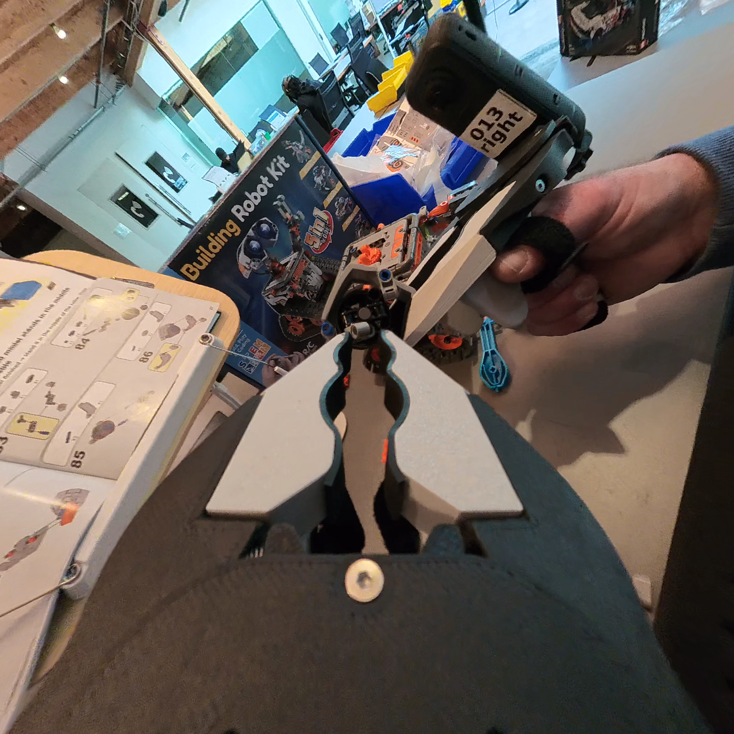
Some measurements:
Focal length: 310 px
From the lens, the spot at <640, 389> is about 23 centimeters away.
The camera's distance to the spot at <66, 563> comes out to 19 centimeters.
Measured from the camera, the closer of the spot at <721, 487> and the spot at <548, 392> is the spot at <721, 487>.
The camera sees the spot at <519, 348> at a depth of 30 centimeters.
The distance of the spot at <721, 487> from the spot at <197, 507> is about 25 centimeters.
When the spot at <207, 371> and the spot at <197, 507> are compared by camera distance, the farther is the spot at <207, 371>.
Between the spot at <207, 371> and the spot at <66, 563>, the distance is 16 centimeters.
